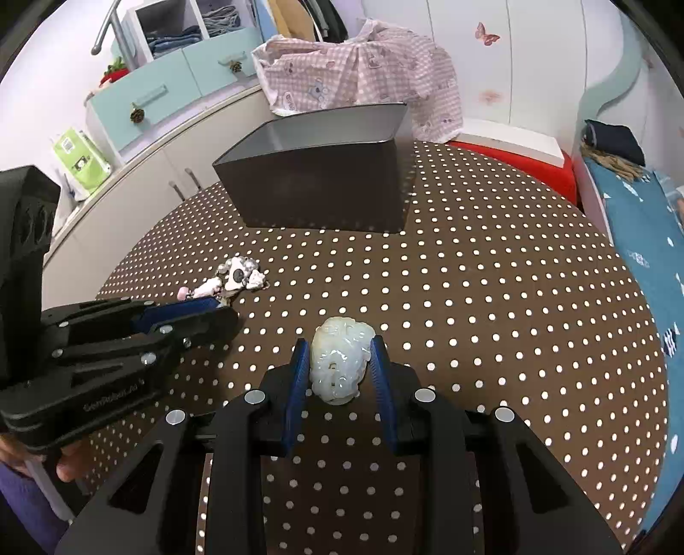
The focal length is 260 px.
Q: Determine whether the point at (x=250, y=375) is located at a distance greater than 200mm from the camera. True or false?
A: false
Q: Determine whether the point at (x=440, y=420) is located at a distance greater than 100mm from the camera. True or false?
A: false
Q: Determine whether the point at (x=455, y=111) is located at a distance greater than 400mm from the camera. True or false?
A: true
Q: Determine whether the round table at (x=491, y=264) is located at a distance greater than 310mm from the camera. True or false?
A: false
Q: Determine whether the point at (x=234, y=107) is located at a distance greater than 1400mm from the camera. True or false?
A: false
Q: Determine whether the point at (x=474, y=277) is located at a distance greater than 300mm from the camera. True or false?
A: false
